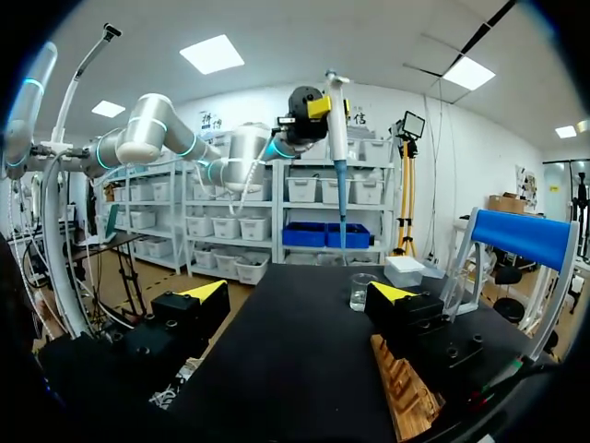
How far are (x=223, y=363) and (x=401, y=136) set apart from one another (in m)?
1.90

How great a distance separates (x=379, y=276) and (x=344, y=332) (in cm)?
34.2

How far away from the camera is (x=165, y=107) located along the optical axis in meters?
0.37

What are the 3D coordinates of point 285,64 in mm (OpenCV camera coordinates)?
(-167, -1844, 1841)

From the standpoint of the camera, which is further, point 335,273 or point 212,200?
point 212,200

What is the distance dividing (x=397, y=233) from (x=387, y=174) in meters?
0.68

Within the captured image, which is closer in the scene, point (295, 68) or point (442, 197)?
point (295, 68)

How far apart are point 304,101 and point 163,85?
9.750 feet

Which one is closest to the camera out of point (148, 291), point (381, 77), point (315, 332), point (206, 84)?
point (315, 332)

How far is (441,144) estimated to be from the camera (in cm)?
212.0

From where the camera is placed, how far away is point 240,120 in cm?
242.2

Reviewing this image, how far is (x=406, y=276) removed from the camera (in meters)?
0.52

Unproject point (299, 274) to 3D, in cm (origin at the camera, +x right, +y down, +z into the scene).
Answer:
(0.0, 20.8, 66.8)

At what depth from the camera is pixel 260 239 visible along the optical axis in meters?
2.02

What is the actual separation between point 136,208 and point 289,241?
296.0 centimetres

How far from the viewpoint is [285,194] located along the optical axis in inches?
78.51

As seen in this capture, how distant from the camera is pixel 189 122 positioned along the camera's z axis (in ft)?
8.22

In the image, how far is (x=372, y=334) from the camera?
33.2 cm

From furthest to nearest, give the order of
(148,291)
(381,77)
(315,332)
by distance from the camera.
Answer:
(381,77) → (148,291) → (315,332)

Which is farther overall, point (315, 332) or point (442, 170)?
point (442, 170)

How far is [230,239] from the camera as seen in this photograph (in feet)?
6.67

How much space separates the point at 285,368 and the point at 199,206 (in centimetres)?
269.6

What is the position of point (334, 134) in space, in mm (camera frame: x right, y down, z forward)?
(48, -112, 249)
